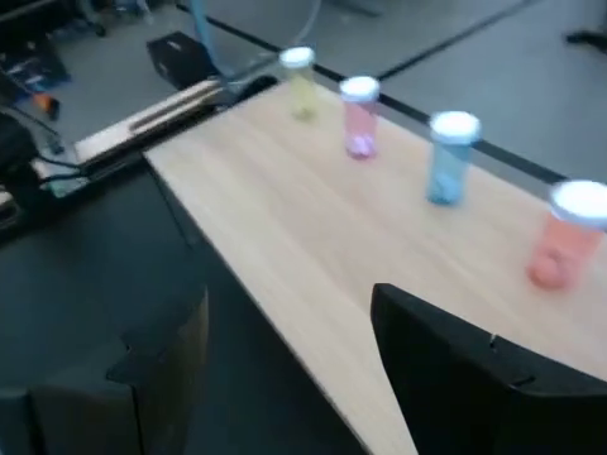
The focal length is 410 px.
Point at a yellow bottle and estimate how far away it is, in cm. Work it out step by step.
Pixel: (296, 58)
Endpoints: (296, 47), (299, 118)
Span in the image = √((299 - 296)² + (118 - 47)²) = 71 px
Real span ≈ 6.6 cm
Depth = focal length × real span / span in the image = 410 × 6.6 / 71 = 38.1 cm
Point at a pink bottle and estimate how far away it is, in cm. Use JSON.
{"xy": [589, 207], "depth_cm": 19.2}
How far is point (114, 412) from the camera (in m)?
0.051
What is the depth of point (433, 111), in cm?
206.5
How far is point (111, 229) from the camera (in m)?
0.575
